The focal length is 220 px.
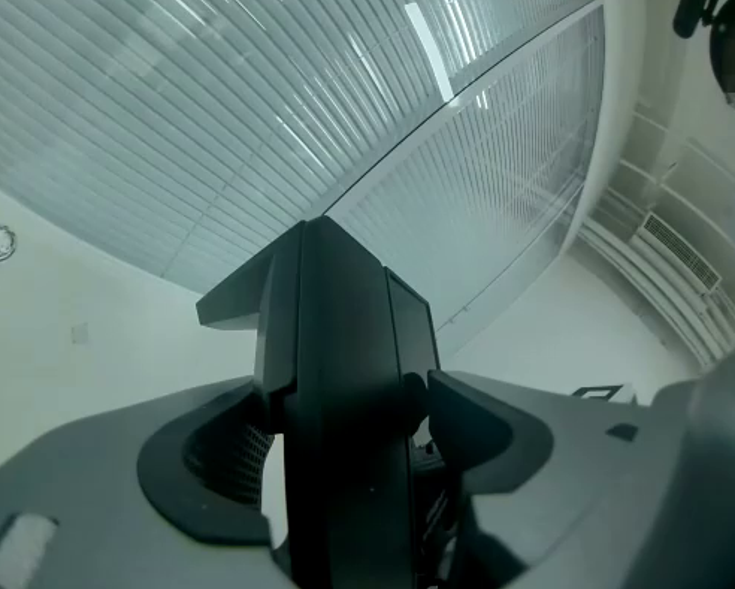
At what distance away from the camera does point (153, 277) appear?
0.285 meters

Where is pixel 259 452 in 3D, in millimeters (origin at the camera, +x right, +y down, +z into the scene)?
(-48, 75, 89)

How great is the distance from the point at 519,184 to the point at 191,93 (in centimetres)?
95.7

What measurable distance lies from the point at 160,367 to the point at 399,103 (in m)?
0.563

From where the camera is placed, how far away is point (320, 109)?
274 millimetres

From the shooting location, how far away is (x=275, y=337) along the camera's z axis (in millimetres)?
95

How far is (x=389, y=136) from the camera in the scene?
0.359 m

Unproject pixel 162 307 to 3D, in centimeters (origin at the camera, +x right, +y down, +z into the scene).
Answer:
(-32.2, 2.9, 27.7)

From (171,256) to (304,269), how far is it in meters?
0.388

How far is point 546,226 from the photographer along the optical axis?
116.1cm

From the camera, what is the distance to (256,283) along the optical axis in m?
0.117

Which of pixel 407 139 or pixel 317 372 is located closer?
pixel 317 372

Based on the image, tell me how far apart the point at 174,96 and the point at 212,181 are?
0.449 ft

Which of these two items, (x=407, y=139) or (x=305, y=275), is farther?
(x=407, y=139)

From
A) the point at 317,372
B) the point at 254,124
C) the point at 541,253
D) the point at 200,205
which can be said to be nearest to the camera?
the point at 317,372

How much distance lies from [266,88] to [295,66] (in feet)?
0.170

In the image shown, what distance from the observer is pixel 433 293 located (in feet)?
3.026

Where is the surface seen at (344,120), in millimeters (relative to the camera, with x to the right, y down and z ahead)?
(-33, -285, 304)

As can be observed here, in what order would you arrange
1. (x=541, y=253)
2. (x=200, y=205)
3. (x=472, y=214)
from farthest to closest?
(x=541, y=253) → (x=472, y=214) → (x=200, y=205)

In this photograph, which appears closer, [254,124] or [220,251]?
[254,124]

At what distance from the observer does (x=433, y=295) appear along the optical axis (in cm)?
92.9

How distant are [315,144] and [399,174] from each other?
0.192 m

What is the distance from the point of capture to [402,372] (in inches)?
4.81
